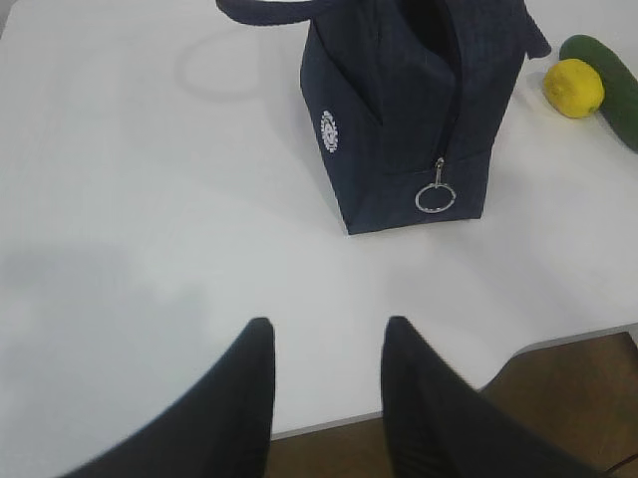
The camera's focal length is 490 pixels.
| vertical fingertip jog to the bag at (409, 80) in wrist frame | up 4.6 centimeters |
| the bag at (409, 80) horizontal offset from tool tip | right 5.2 centimeters |
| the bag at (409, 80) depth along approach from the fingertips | 21.6 centimeters |
